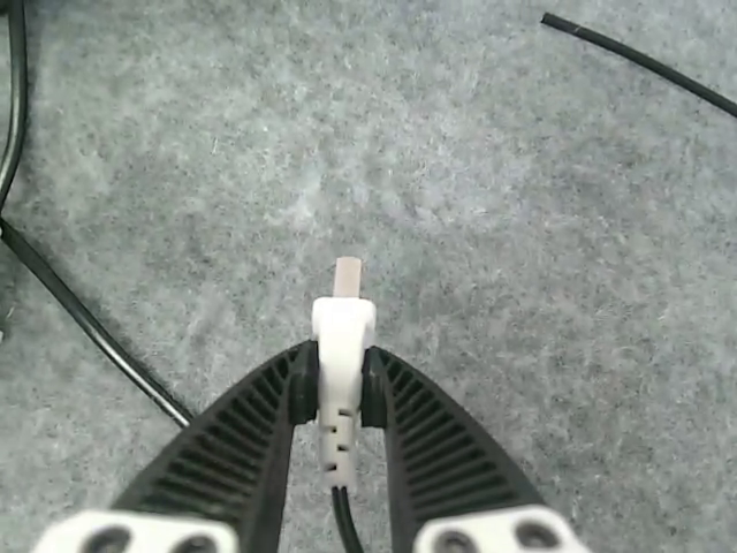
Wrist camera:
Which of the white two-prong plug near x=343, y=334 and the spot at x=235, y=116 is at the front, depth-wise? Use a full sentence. Out of the white two-prong plug near x=343, y=334 and the spot at x=235, y=116, closest to the camera is the white two-prong plug near x=343, y=334.
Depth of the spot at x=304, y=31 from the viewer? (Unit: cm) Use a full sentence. Measured from the camera, the spot at x=304, y=31 is 20.3 centimetres away.
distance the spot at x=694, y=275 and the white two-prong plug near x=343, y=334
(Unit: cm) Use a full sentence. A string stretched from the spot at x=694, y=275 to the white two-prong plug near x=343, y=334 would measure 15.7 centimetres.
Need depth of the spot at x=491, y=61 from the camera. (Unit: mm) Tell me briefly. The spot at x=491, y=61 sits 211 millimetres from the camera.
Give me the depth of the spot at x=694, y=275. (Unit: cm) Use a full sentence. The spot at x=694, y=275 has a depth from the camera of 20.9 centimetres.
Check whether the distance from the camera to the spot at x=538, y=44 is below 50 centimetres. Yes.
